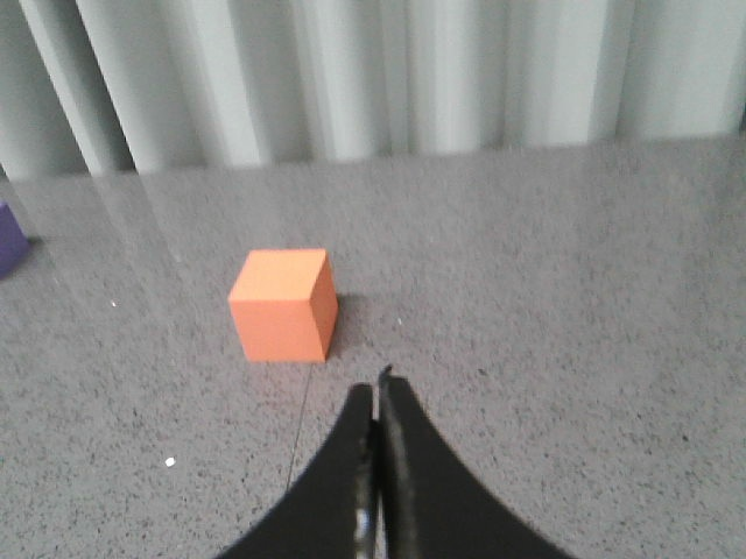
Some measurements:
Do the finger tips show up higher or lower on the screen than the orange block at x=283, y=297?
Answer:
lower
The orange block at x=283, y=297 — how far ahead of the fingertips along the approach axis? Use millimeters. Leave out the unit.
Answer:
267
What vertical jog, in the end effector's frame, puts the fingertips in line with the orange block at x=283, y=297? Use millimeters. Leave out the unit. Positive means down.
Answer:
89
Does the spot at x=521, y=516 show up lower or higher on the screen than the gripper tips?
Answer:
lower
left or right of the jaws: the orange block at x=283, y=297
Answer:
left
